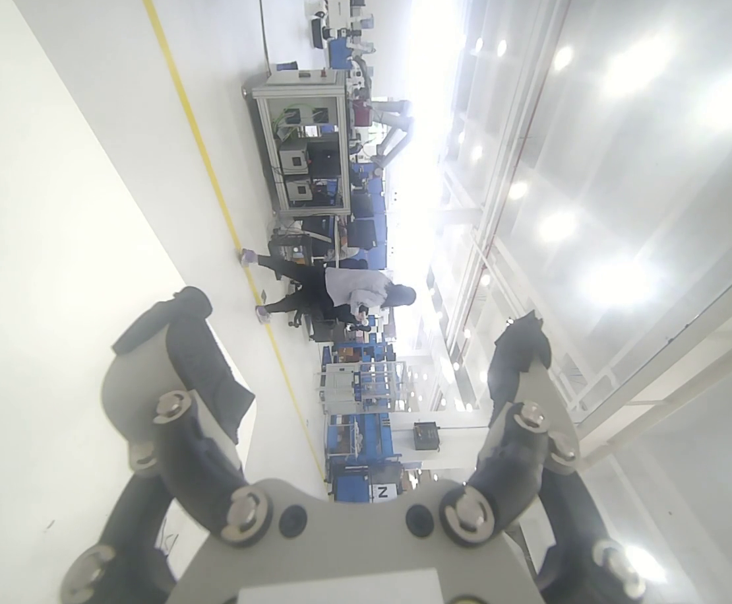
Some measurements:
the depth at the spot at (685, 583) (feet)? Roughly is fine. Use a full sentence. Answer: From the lens, the spot at (685, 583) is about 11 ft away.
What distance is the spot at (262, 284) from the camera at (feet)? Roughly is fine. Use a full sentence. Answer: The spot at (262, 284) lies at roughly 10 ft from the camera.
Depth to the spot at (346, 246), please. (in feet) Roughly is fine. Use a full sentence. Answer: The camera sees the spot at (346, 246) at a depth of 12 ft.
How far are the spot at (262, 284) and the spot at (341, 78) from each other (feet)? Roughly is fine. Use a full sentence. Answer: The spot at (262, 284) and the spot at (341, 78) sit about 7 ft from each other.
